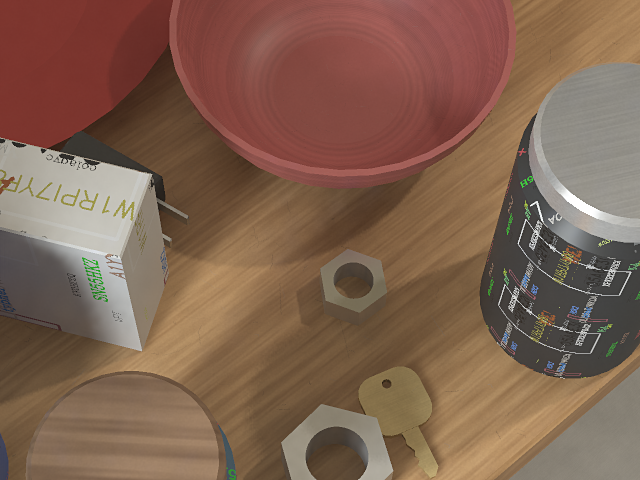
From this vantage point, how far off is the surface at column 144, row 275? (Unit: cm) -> 55.1 cm
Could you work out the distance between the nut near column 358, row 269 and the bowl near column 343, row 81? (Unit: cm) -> 9.7 cm
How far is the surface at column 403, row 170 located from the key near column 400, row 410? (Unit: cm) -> 9.7 cm
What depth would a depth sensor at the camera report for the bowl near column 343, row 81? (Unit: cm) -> 64.0 cm
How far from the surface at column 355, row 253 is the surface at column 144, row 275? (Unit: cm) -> 9.2 cm
